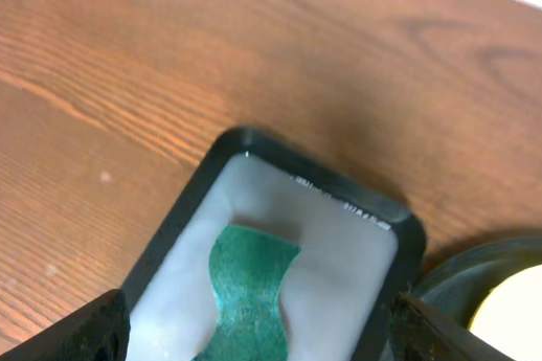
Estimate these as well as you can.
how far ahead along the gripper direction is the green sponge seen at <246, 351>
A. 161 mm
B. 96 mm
B
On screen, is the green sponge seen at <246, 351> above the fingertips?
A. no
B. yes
A
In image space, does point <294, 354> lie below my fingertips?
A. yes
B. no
A
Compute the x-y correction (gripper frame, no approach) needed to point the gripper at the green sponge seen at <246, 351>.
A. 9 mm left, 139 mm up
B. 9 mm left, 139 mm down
B
